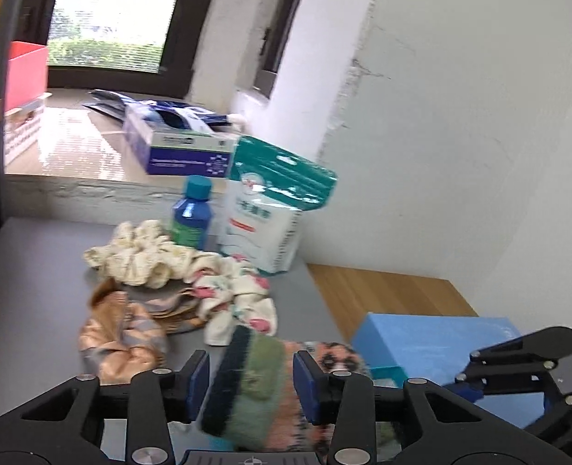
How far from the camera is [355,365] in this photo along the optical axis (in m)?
0.210

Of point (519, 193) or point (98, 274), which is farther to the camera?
point (519, 193)

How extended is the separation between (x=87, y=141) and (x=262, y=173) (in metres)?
0.347

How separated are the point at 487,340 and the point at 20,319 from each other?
0.556 meters

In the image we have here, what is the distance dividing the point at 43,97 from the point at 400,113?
1.799ft

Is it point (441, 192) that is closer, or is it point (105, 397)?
point (105, 397)

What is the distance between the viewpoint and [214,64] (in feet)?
3.491

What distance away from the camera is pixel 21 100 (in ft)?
1.137

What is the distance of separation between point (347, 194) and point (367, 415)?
0.455m

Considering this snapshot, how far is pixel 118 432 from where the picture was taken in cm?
18.5

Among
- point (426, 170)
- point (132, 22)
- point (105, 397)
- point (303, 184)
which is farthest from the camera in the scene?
point (132, 22)

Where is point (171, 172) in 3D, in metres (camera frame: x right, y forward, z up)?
(-0.157, 0.456, 0.085)

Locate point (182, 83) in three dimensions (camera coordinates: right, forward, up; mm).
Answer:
(-359, 1126, 548)

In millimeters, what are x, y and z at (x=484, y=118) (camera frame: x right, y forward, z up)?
(350, 511, 208)

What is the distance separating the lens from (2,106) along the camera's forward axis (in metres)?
0.263

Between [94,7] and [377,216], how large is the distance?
1.191 meters

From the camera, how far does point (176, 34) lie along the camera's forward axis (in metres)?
1.042

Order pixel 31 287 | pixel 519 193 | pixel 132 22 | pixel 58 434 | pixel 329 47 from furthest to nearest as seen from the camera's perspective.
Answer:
pixel 132 22
pixel 519 193
pixel 329 47
pixel 31 287
pixel 58 434

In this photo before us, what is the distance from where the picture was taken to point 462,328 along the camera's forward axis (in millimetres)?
415

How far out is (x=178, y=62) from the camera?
3.580 feet

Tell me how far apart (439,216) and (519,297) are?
33.5 centimetres

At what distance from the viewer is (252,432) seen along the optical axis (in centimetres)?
15.9

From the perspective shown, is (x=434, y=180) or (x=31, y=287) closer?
(x=31, y=287)
